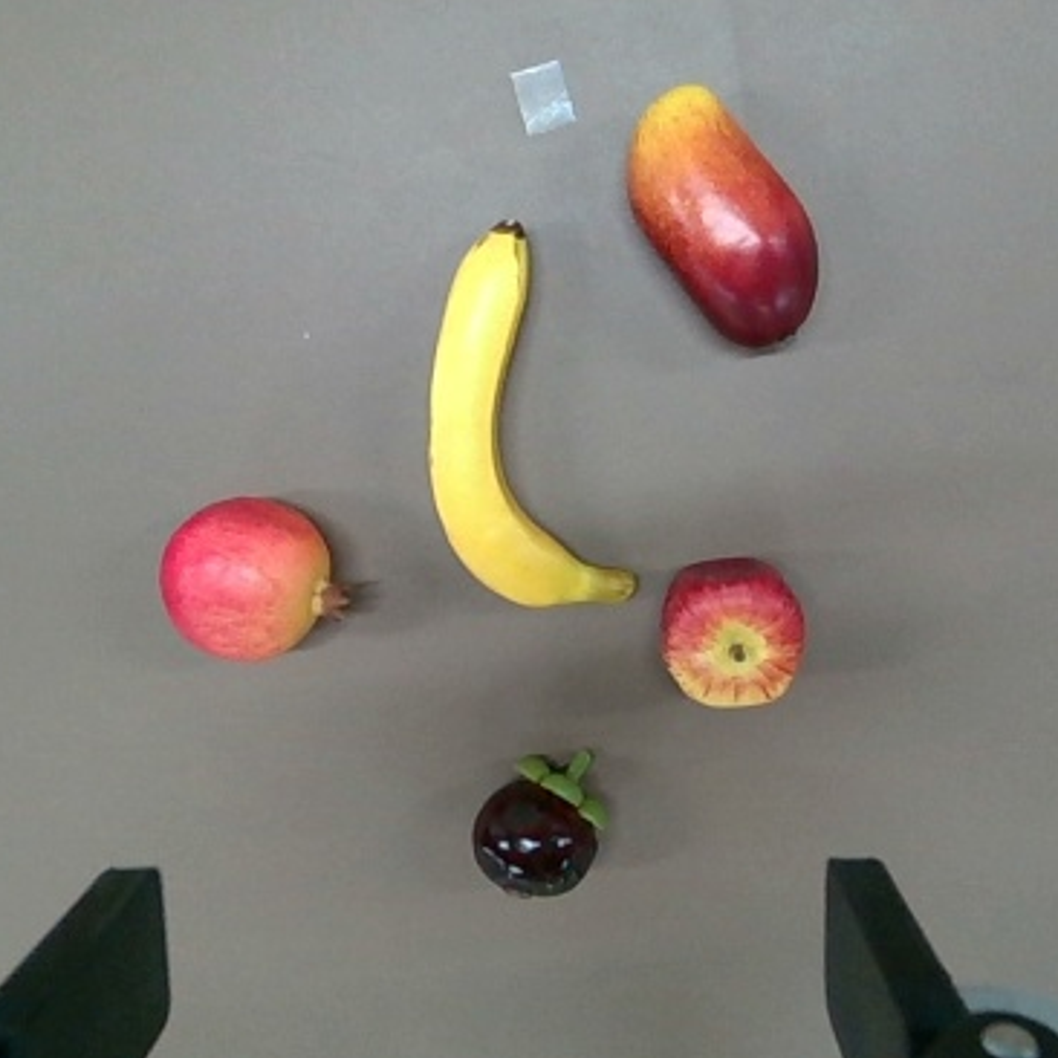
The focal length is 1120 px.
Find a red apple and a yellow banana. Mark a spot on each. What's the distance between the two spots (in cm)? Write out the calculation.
Red apple: at (732, 628), depth ≈ 50.4 cm
Yellow banana: at (510, 553), depth ≈ 53.2 cm
Offset across the image ≈ 10.6 cm
Depth offset = 53.2 − 50.4 = 2.8 cm
Straight-line distance = √(offset across the image² + depth offset²) = √(10.6² + 2.8²) = 11.0 cm
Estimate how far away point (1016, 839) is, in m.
0.58
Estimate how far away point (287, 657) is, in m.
0.58
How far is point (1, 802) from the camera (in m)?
0.60
